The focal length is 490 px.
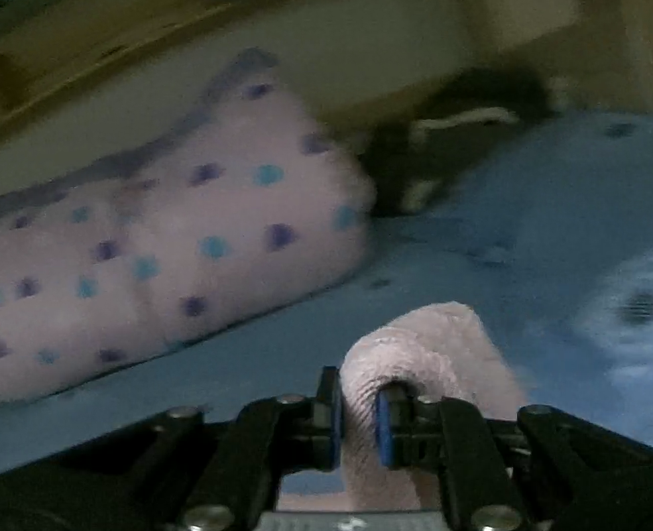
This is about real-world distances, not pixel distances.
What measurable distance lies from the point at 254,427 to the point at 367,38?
1335mm

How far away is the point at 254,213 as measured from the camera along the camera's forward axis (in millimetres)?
750

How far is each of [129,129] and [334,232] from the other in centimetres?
80.2

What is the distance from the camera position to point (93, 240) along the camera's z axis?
30.69 inches

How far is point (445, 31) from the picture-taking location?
125.4 cm

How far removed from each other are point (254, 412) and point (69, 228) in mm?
840

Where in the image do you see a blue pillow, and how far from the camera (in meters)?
(645, 208), 0.448 meters

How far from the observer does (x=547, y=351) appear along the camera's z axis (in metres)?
0.422

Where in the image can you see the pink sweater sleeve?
(426,354)

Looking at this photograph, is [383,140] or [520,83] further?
[383,140]

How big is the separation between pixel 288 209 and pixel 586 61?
649mm

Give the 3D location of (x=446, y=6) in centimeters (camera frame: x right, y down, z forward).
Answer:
(33.5, -74.4, 123.1)

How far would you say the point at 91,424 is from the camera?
679mm

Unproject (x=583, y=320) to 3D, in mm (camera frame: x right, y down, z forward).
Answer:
(235, 51, 405)

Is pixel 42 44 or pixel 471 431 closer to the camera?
pixel 471 431

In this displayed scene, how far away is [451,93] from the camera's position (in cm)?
112.5

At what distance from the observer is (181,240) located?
753mm

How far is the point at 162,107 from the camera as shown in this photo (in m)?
1.242

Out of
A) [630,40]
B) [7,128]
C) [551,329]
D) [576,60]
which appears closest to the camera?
[551,329]
